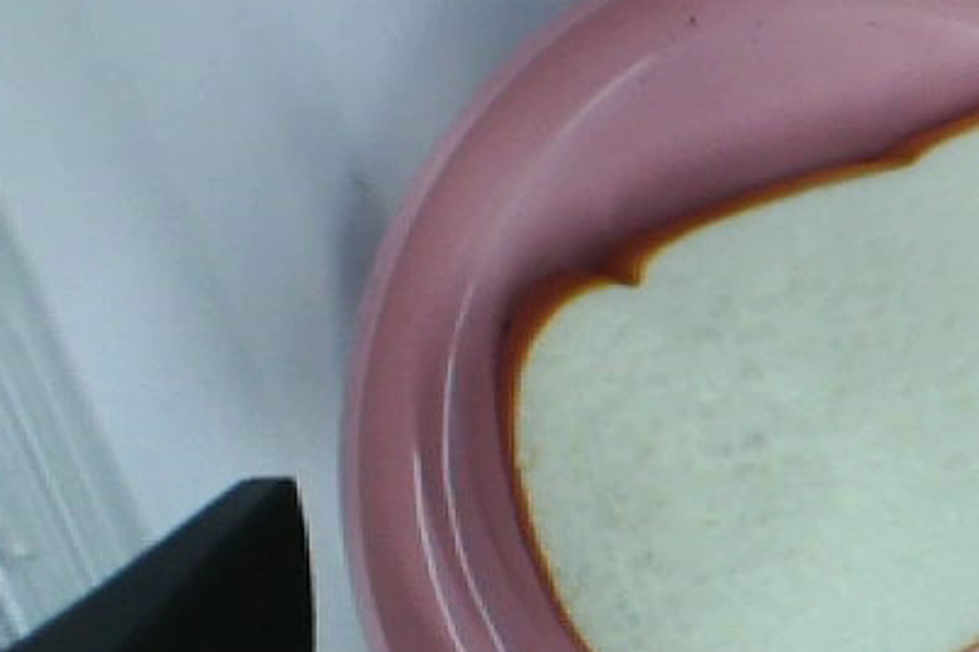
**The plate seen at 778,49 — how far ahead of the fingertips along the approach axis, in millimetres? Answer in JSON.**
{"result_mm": 150}

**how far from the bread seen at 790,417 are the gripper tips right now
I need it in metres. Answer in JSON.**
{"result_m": 0.116}

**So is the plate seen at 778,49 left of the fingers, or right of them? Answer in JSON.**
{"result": "right"}

